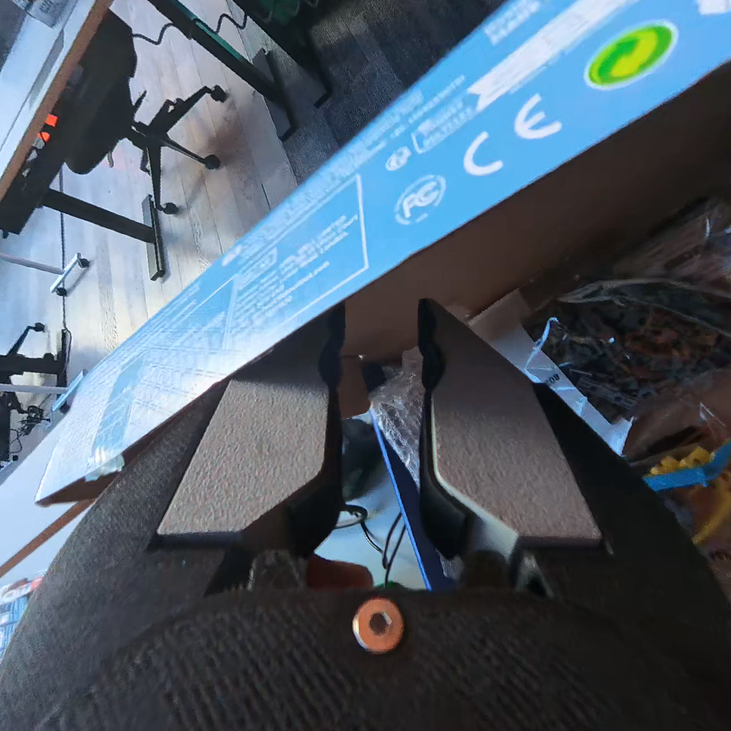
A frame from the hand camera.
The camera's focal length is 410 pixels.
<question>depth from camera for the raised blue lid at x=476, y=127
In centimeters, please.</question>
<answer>7.1 cm</answer>
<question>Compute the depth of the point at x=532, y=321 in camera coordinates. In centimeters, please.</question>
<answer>29.8 cm</answer>
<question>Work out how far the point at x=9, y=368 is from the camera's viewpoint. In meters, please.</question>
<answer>2.627 m</answer>
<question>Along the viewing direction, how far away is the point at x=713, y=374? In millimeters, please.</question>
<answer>250 mm</answer>
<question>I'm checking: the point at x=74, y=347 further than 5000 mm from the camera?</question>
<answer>No</answer>
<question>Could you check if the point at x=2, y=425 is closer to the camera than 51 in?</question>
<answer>No</answer>
